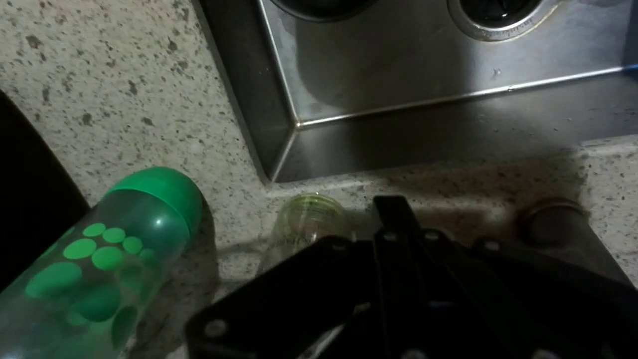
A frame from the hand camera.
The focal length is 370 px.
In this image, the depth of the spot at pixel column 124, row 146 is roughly 35.7 cm.
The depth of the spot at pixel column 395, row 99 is 45.3 cm.
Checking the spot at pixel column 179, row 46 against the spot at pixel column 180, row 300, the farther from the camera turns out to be the spot at pixel column 180, row 300.
